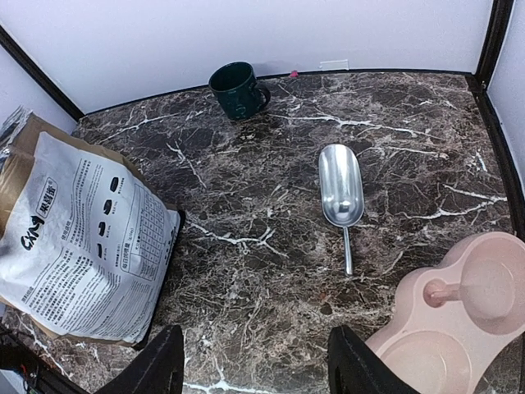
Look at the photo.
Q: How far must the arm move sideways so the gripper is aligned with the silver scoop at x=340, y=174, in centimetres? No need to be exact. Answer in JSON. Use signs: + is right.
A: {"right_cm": 11}
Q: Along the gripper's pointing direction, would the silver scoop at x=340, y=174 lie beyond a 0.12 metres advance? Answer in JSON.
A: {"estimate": true}
